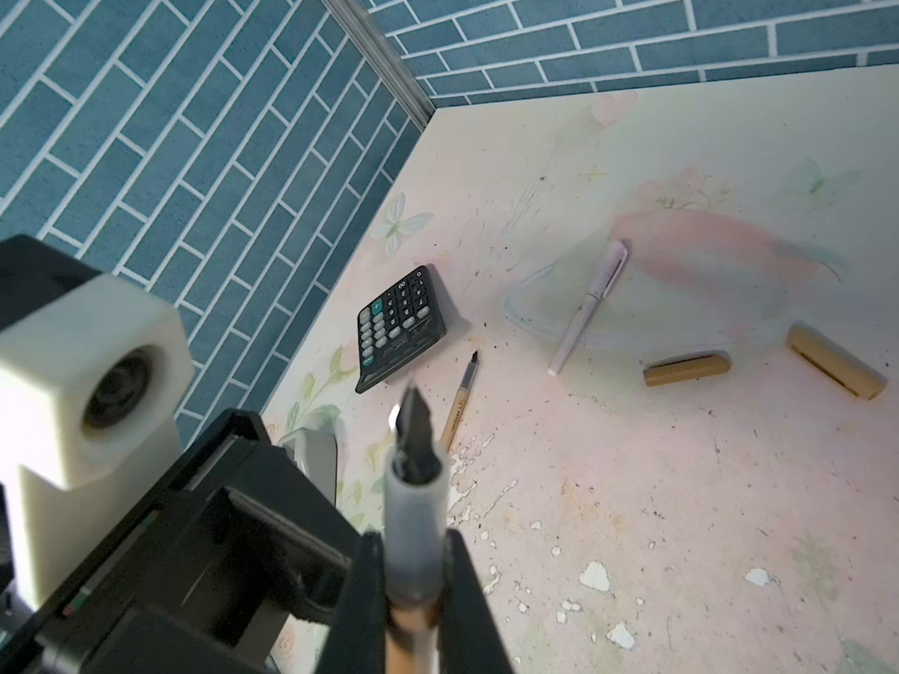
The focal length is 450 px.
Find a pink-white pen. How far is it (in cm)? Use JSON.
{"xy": [607, 271], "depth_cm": 43.6}
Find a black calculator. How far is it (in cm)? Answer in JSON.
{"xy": [402, 321], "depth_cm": 55.3}
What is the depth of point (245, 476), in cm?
14.2
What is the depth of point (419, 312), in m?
0.539
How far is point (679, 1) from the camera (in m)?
0.433
